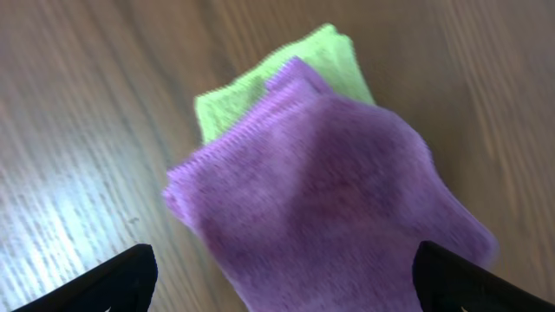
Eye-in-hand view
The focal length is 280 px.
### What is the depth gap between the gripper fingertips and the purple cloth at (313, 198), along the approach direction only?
6 cm

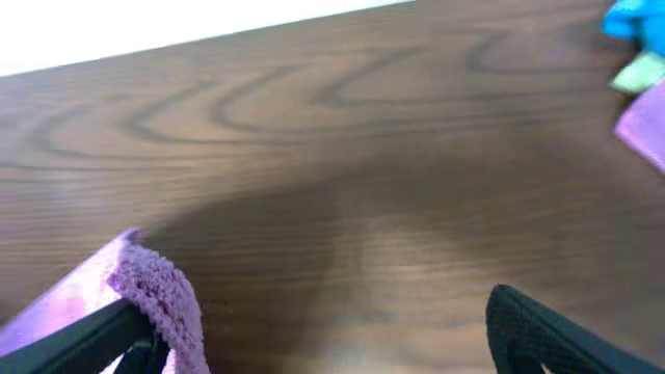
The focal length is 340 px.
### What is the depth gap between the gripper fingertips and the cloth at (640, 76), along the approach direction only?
19 cm

